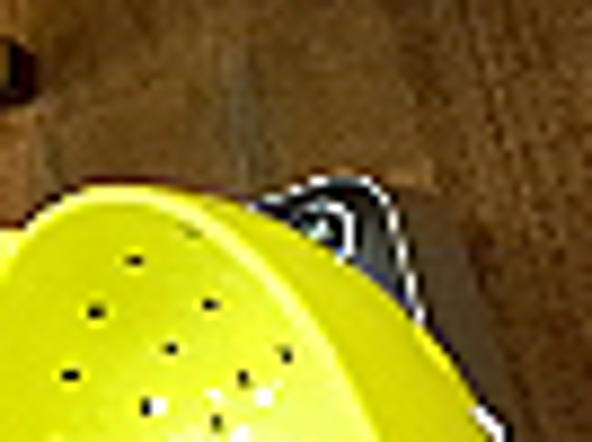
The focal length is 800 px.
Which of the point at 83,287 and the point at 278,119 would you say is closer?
the point at 83,287

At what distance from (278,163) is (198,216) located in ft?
2.515

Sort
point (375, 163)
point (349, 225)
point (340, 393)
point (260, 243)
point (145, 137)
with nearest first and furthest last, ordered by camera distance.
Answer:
point (340, 393), point (260, 243), point (349, 225), point (375, 163), point (145, 137)

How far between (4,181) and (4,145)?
5.6 centimetres

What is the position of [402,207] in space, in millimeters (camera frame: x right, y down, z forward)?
(78, -9, 590)

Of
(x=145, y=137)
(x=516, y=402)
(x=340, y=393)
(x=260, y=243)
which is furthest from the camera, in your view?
(x=145, y=137)

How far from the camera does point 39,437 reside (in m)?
0.192

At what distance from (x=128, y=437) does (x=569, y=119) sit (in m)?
0.689

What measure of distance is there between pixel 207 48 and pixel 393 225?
0.552 metres

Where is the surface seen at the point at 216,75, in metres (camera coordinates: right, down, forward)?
(-0.100, -0.183, 1.019)

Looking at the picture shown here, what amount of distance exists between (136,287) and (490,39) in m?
0.737

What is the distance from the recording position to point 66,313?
0.189 m

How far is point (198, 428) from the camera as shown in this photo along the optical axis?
0.203m

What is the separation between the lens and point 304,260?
16.4 centimetres

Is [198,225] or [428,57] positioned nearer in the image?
[198,225]

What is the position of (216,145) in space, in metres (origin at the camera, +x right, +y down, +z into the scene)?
(-0.098, -0.092, 0.991)

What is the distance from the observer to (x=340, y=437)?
0.196 m

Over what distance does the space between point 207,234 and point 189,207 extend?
0.72 inches

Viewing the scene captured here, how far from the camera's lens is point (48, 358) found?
19.1 centimetres

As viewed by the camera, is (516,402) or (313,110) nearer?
(516,402)

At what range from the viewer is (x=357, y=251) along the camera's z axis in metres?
0.555

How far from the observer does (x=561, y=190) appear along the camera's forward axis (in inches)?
30.67

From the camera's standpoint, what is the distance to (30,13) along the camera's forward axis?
4.005ft
